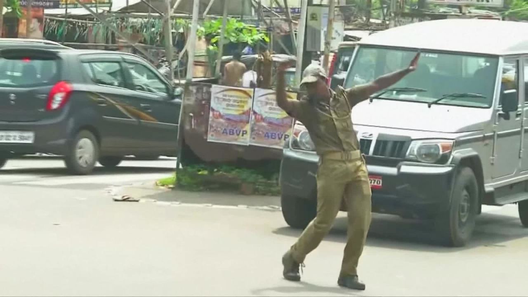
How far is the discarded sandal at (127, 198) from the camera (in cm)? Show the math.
Endpoints: (112, 198), (139, 199)
Physical size ~ 30.7 cm
Apparent size = sqrt((139 - 112)**2 + (199 - 198)**2) = 27 px
Focal length ~ 1090 px
Depth = focal length * physical size / apparent size = 1090 * 30.7 / 27 = 1239.4 cm
